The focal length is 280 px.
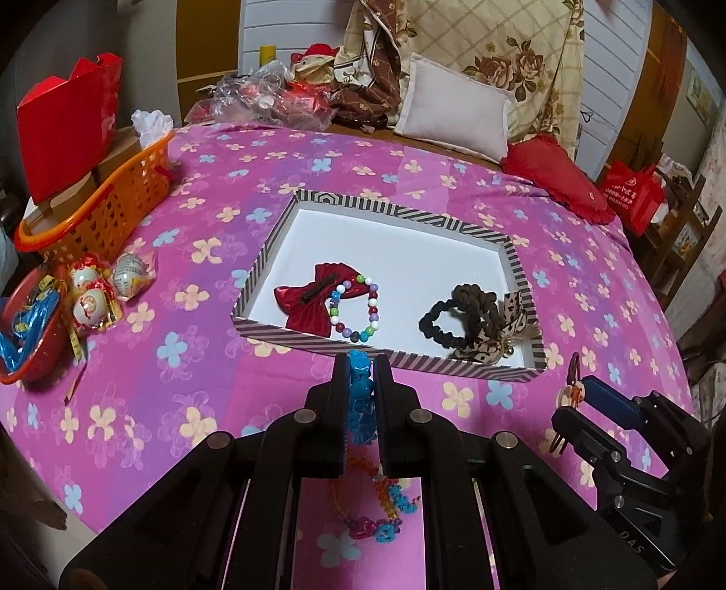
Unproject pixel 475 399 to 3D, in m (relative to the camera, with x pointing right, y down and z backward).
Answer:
(0.120, 0.106, -0.258)

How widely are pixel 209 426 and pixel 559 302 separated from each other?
49.7 cm

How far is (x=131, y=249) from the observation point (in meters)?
0.32

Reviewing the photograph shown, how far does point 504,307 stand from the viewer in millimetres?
318

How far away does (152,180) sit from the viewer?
347 millimetres

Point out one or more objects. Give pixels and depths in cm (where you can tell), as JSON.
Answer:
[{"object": "red box", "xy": [69, 122]}, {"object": "orange basket", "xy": [102, 207]}, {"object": "white pillow", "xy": [458, 111], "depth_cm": 75.3}]

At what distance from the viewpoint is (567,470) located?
0.20 meters

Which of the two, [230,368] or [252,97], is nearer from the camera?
[230,368]

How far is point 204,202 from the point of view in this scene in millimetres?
404

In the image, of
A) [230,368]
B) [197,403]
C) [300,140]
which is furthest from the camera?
[300,140]

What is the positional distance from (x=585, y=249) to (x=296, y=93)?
3.063ft

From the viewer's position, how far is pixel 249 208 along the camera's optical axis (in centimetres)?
40.1

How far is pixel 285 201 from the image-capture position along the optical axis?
0.42 metres

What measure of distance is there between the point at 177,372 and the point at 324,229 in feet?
0.86

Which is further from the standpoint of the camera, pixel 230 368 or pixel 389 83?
pixel 389 83

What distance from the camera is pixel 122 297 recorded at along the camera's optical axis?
25.0 centimetres

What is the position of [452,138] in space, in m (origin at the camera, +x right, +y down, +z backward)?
(0.306, -0.520, -0.777)

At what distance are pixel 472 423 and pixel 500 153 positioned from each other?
903 millimetres
